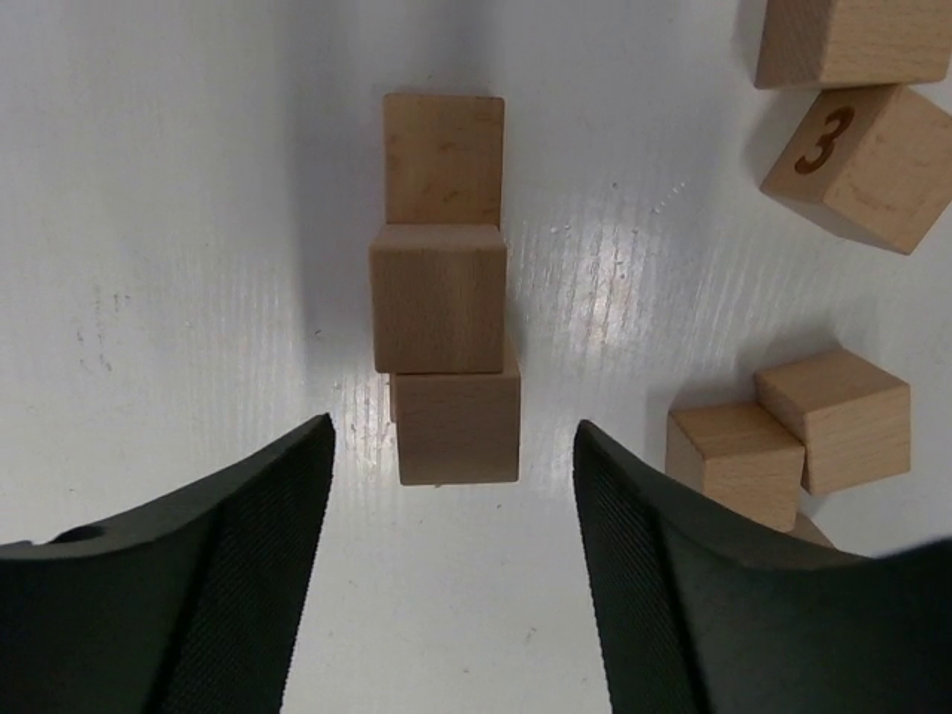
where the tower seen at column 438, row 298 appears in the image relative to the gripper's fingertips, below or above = above
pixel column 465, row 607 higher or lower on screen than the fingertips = lower
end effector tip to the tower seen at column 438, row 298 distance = 3.8 centimetres
